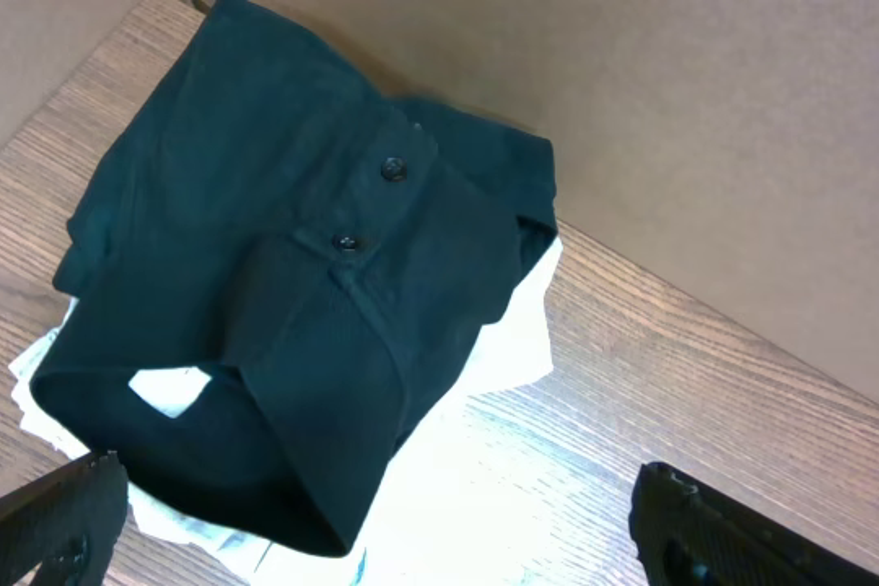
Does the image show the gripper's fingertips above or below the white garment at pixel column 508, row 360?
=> Below.
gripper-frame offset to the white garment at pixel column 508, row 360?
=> 7.9 cm right, then 11.0 cm down, then 20.8 cm forward.
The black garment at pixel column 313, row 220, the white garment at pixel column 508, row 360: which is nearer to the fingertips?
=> The black garment.
